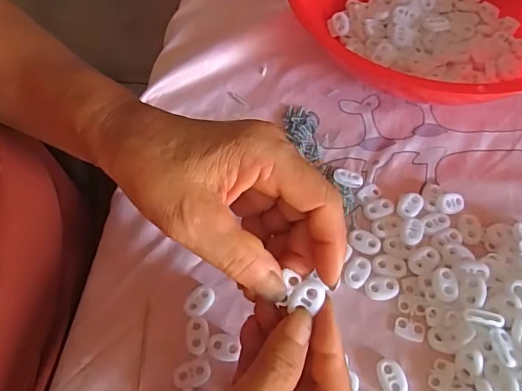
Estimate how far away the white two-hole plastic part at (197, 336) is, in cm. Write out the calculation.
Edges: (198, 316), (198, 356)
True size ≈ 2.5 cm
Size in pixels = 356 − 316 = 40 px
Focal length ≈ 470 px
Depth = focal length × true size ÷ size in pixels = 470 × 2.5 ÷ 40 = 29.4 cm
